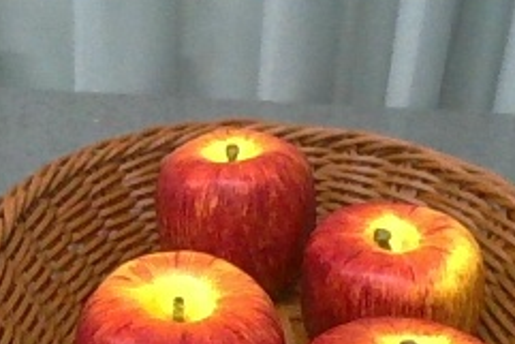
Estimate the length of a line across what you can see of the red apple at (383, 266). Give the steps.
Real size: about 6.5 cm
Endpoints: (302, 270), (482, 263)
Size in pixels = sqrt((482 - 302)^2 + (270 - 263)^2) = 180 px
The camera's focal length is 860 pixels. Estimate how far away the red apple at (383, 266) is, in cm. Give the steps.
Depth = focal length * real size / size in pixels = 860 * 6.5 / 180 = 31.1 cm
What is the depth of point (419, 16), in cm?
62.5
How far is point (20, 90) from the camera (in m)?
0.658
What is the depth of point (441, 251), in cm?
30.6
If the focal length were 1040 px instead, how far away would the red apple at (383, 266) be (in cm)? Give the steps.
Depth = focal length * real size / size in pixels = 1040 * 6.5 / 180 = 37.6 cm
